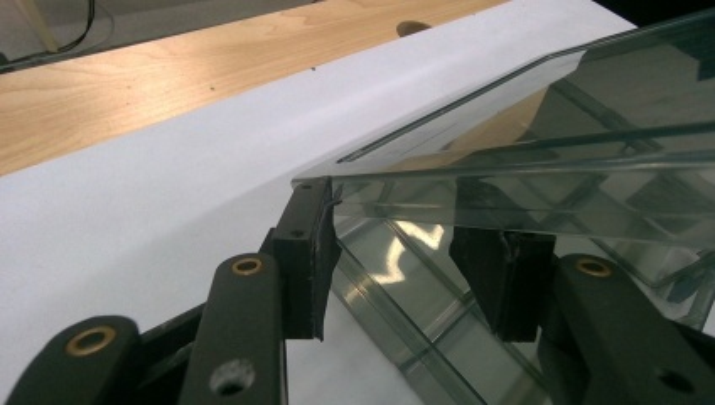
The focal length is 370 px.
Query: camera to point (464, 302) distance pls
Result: 17.2 cm
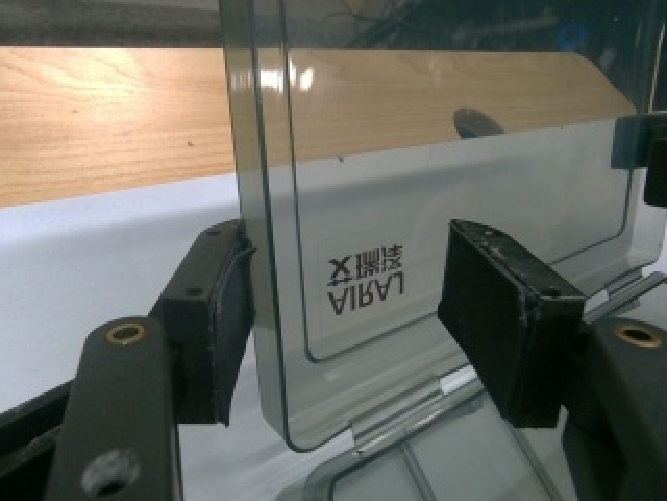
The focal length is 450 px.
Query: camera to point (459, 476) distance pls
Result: 15.6 cm
